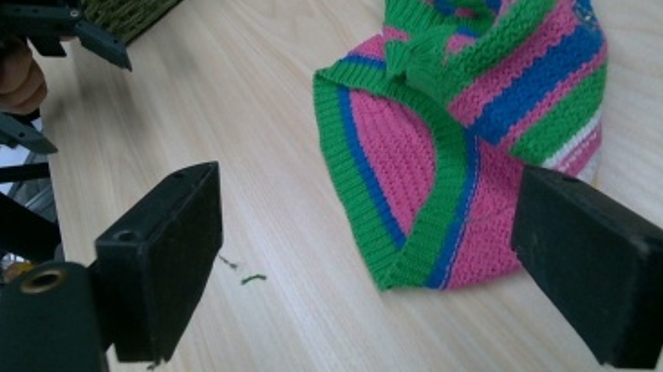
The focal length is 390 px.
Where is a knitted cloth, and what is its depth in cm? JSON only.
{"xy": [459, 98], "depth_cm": 16.9}
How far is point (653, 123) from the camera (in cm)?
17.5
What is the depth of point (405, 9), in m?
0.23
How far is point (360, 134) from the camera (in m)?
0.23
